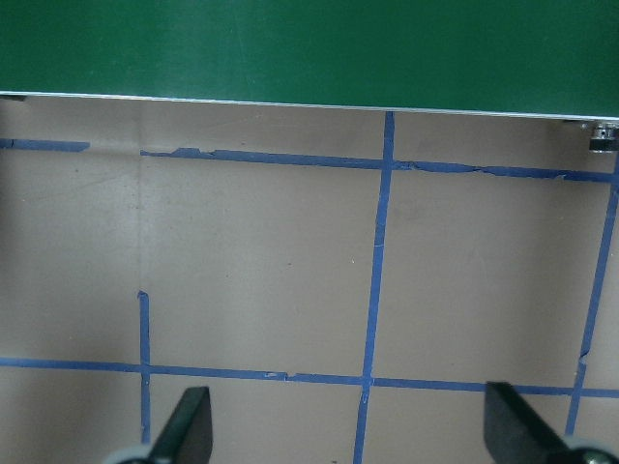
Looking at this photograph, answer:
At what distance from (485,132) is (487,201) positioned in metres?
0.07

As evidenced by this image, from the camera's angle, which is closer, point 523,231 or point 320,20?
point 320,20

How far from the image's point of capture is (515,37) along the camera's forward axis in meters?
0.37

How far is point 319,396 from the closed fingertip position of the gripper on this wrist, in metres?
0.37

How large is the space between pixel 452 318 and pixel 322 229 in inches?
6.73

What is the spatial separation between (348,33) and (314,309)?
0.27 metres

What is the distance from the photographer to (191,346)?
492 millimetres

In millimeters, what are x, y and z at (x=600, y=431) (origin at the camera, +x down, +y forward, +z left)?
(229, 512, -331)

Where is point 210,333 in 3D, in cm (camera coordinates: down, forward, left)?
(11.0, 48.9, 11.0)

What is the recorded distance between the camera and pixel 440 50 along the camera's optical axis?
36.8 cm

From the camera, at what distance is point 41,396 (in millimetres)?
504

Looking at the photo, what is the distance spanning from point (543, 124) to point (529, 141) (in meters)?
0.02

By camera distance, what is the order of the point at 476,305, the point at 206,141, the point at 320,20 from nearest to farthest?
the point at 320,20 → the point at 206,141 → the point at 476,305

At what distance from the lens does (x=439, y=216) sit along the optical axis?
46.5 cm

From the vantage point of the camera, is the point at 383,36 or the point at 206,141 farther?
the point at 206,141

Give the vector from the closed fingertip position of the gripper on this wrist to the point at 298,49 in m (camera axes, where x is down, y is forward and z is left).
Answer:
(-0.207, 0.208, 0.023)

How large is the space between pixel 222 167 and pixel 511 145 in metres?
0.29

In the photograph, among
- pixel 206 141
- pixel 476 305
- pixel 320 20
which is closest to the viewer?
pixel 320 20

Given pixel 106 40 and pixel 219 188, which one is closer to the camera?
pixel 106 40

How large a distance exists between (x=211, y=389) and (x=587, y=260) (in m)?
0.43

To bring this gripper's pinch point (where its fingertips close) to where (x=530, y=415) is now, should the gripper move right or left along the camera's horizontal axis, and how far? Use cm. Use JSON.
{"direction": "right", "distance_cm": 4.8}

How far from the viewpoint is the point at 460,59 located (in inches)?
14.54

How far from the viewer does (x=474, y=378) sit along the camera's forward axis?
1.637 ft

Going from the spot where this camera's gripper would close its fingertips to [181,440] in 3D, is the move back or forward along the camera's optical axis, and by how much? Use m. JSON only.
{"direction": "back", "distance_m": 0.046}

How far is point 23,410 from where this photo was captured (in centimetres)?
50.7

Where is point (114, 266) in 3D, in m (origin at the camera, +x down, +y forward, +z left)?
(0.036, 0.475, 0.208)

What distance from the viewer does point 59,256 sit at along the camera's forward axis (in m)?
0.47
